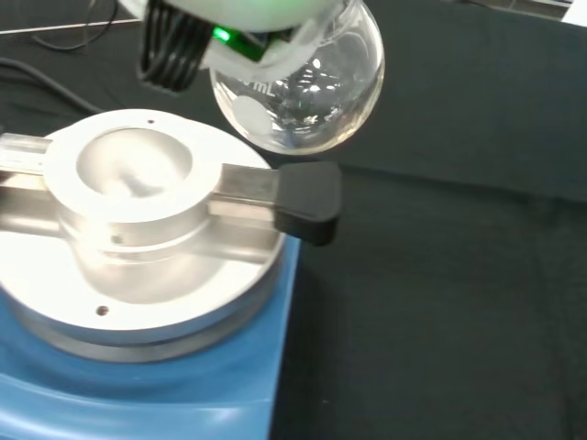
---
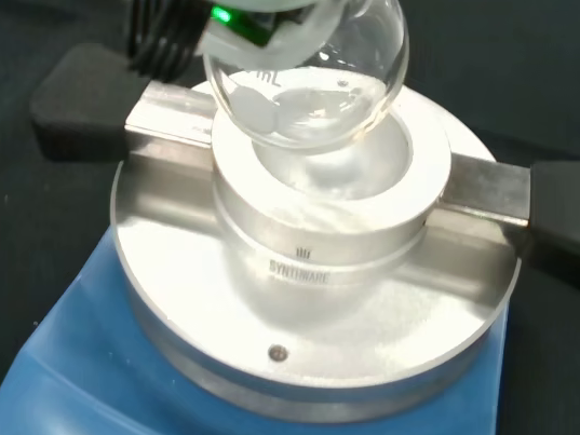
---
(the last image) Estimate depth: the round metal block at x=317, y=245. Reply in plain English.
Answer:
The depth is 0.198 m.
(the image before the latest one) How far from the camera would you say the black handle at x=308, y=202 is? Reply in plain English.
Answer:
Somewhere near 0.257 m.
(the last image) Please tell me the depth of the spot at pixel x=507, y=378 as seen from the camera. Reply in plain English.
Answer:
It's 0.295 m away.
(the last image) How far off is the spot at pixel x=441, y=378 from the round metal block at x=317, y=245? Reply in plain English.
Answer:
Approximately 0.061 m.
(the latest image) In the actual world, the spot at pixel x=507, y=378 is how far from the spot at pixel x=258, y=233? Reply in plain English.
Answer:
Somewhere around 0.157 m.
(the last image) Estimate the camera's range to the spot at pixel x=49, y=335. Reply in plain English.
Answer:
I'd estimate 0.225 m.
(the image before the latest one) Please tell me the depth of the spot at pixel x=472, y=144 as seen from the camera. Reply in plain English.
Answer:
About 0.493 m.
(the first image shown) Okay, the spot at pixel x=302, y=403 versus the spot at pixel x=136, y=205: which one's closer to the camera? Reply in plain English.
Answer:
The spot at pixel x=136, y=205 is in front.
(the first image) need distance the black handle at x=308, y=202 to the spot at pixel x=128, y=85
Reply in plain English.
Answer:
approx 0.298 m
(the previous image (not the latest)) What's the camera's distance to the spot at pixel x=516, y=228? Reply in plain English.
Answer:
The spot at pixel x=516, y=228 sits about 0.429 m away.
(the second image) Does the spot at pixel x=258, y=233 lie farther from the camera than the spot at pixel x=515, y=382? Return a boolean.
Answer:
false
